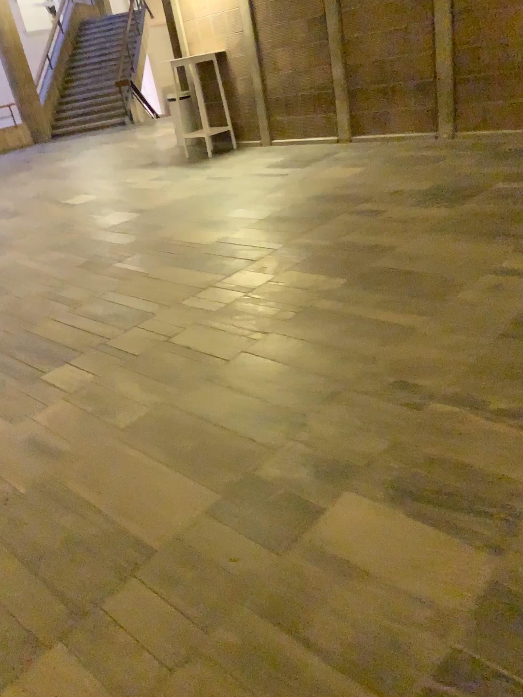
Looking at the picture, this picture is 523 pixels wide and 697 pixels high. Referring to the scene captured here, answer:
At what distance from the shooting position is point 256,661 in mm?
1262

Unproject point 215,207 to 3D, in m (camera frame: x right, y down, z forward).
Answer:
(-0.39, -1.15, 4.96)

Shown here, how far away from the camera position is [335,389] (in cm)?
218

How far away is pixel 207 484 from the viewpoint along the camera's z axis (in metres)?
1.82

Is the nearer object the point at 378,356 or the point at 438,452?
the point at 438,452

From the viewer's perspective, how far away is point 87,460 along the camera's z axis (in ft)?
6.70

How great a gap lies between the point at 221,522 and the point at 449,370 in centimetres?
104

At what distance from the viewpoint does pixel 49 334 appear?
124 inches

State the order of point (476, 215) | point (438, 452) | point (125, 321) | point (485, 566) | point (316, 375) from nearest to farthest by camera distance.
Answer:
1. point (485, 566)
2. point (438, 452)
3. point (316, 375)
4. point (125, 321)
5. point (476, 215)

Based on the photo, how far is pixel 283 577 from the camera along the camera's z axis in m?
1.45

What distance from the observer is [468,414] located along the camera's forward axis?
1903 mm

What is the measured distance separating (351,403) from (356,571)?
0.74 meters

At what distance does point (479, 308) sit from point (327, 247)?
4.20 feet

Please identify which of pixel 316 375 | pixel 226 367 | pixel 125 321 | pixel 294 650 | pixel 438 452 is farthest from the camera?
pixel 125 321

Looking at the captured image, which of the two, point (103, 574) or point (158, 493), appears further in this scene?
point (158, 493)

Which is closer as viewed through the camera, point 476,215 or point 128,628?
point 128,628

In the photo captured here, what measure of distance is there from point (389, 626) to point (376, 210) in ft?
10.8

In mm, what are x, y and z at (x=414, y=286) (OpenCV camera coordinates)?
(766, -274, 2879)

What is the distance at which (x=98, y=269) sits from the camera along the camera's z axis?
402cm

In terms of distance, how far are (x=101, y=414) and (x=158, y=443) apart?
0.38 meters

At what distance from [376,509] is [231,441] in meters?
0.59

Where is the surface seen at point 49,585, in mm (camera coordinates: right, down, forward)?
(-570, 661, 1562)

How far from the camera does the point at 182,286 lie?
3.44 m
